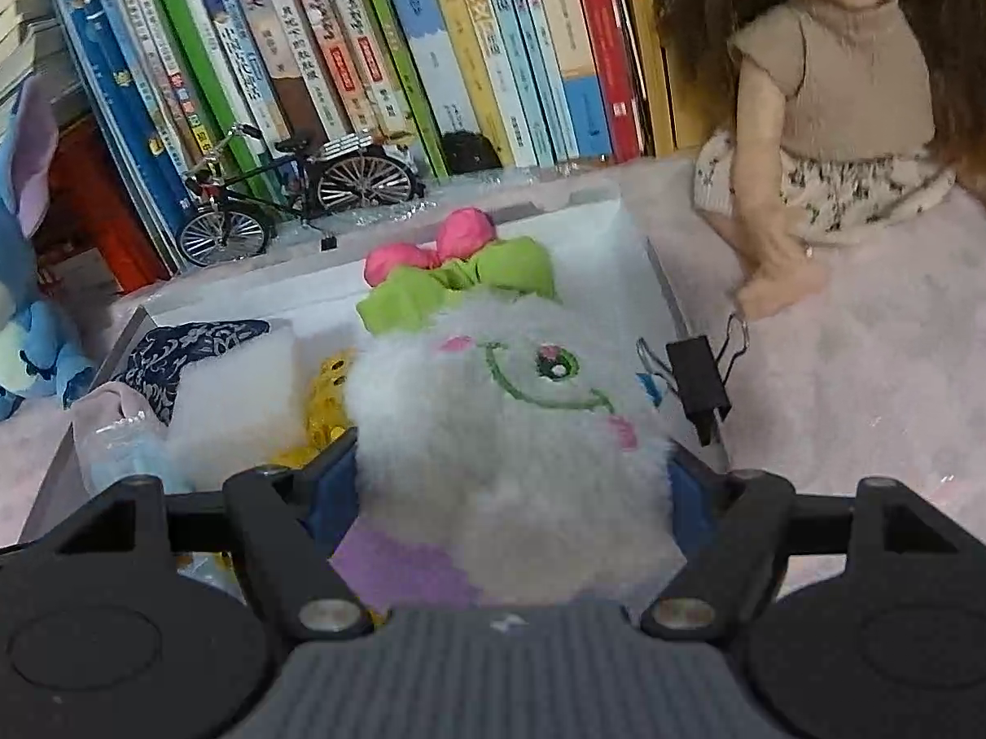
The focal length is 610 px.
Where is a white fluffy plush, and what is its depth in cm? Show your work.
Pixel: (516, 420)
Edges: (357, 460), (669, 437)
Size in pixels = √((669 − 357)² + (460 − 437)²) = 313 px
Physical size ≈ 7.2 cm
Distance = focal length × physical size / size in pixels = 610 × 7.2 / 313 = 14.0 cm
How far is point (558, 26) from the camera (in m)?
0.351
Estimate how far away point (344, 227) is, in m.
0.389
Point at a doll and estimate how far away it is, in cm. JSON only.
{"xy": [834, 44], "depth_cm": 23.7}
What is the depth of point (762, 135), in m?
0.260
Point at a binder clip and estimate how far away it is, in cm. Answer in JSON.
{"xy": [699, 378], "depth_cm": 19.3}
